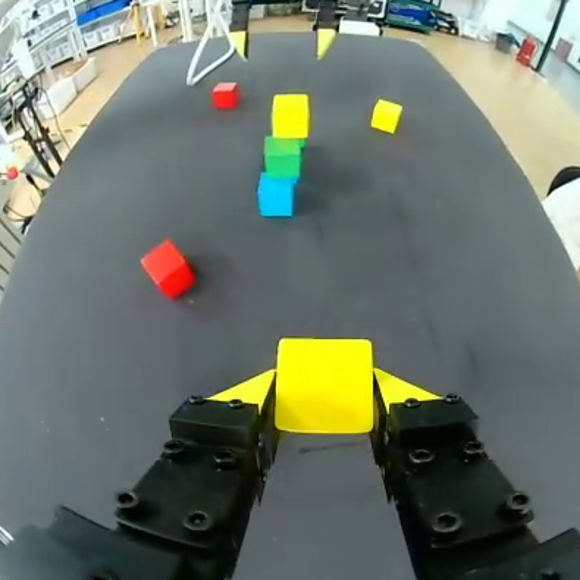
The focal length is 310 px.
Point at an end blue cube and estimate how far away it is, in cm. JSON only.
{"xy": [275, 190], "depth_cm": 26.7}
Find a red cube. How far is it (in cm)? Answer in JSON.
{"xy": [165, 263], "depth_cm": 21.7}
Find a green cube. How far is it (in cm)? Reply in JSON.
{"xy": [282, 153], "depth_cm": 25.0}
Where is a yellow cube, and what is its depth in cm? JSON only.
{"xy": [291, 106], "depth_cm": 24.2}
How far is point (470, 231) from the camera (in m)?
0.300
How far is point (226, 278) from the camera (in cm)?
24.9
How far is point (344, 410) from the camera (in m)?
0.080
